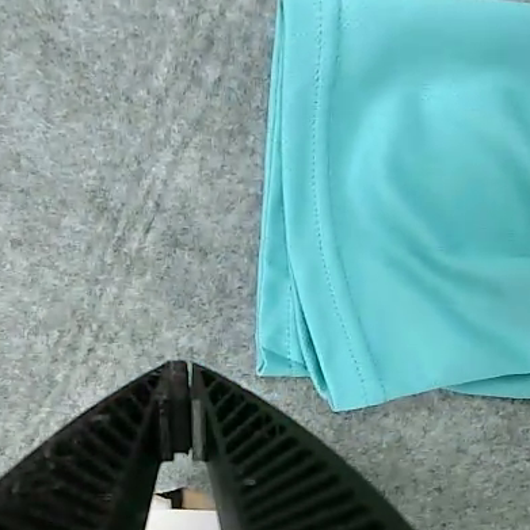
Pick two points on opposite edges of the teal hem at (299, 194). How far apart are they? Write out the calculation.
Actual size ≈ 13.9 cm
Edge pixels: (278, 9), (323, 394)
Apparent size = √((323 − 278)² + (394 − 9)²) = 388 px
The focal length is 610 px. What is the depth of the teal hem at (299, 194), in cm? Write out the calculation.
Distance = focal length × actual size ÷ apparent size = 610 × 13.9 ÷ 388 = 21.9 cm
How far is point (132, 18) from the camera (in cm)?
21.5
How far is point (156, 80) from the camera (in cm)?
22.0
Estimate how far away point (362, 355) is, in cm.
22.7
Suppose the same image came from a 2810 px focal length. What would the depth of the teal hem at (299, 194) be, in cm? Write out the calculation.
Distance = focal length × actual size ÷ apparent size = 2810 × 13.9 ÷ 388 = 100.7 cm
